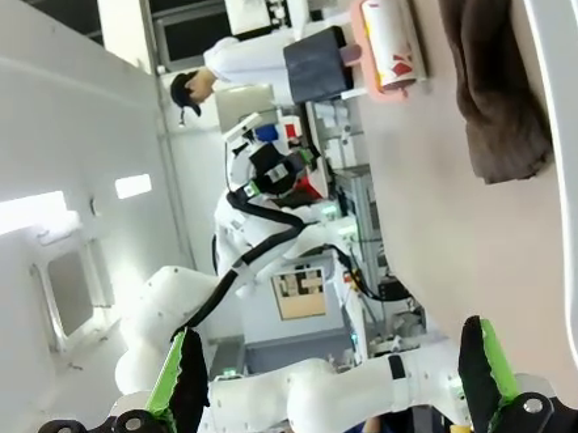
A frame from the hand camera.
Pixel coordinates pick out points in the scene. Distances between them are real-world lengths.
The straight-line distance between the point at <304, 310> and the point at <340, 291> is 0.40 m.
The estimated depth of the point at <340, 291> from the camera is 2.97 m.
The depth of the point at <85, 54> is 3.89 m.
